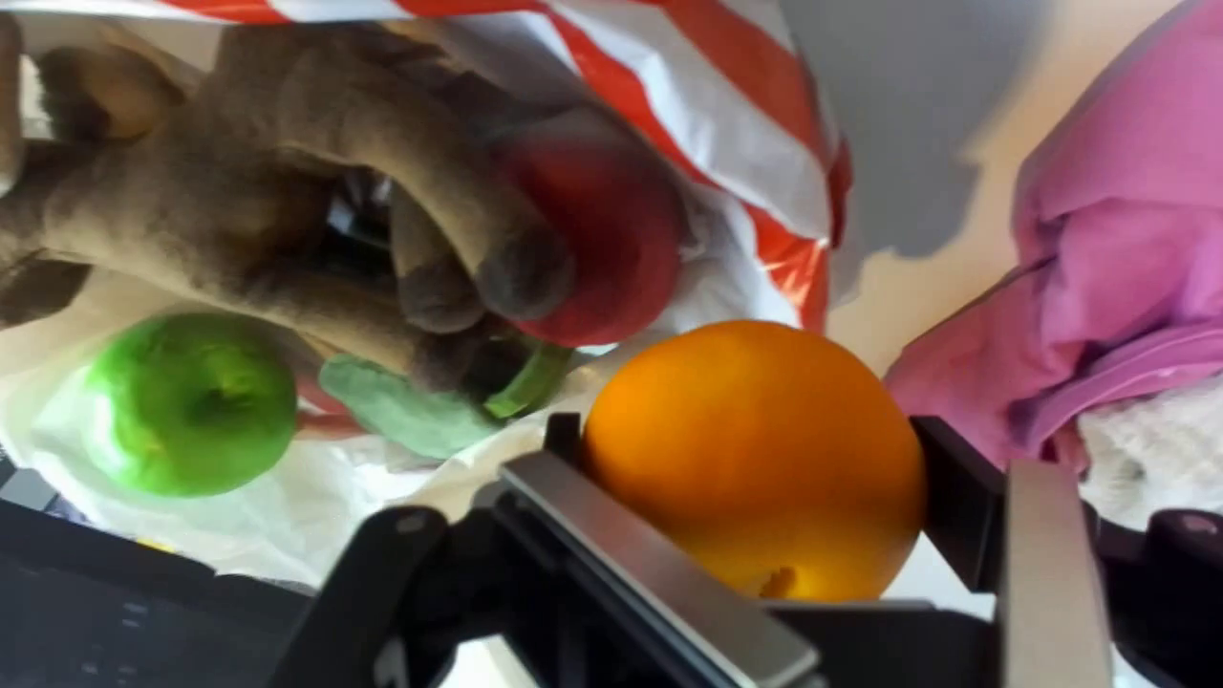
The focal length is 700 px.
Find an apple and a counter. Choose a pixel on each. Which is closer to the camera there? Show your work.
Apple: at (196, 406), depth ~ 27.9 cm
Counter: at (917, 135), depth ~ 25.0 cm
Depths: 25.0 < 27.9
Answer: counter
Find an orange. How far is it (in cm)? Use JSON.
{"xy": [755, 431], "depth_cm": 12.9}
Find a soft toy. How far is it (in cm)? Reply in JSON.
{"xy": [221, 192], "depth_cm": 20.4}
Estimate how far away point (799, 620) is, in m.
0.092
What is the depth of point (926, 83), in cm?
23.7
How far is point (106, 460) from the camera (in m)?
0.277
